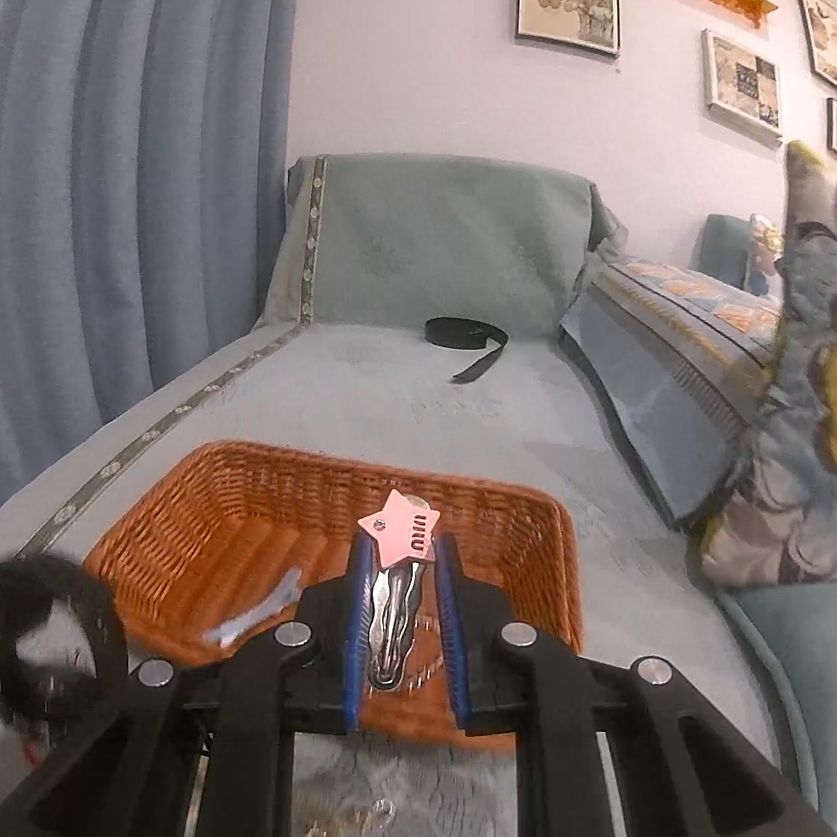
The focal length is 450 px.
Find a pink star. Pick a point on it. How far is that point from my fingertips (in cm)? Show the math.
Where the fingertips would meet: pixel (409, 564), depth ≈ 12.9 cm
Pink star: pixel (404, 529), depth ≈ 12.5 cm
Forward = object depth − fingertip depth = 12.5 − 12.9 = -0.4 cm
Right of the fingertips ≈ -0.2 cm
Down from the fingertips ≈ -1.2 cm
Distance = √(forward² + right² + down²) = √((-0.4)² + (-0.2)² + (-1.2)²) = 1.3 cm
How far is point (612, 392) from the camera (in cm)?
66.4
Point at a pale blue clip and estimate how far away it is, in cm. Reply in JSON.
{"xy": [255, 616], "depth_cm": 25.5}
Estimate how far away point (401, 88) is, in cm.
97.0
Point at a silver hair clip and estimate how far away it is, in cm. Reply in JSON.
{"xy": [397, 616], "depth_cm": 11.4}
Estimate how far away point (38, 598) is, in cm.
10.2
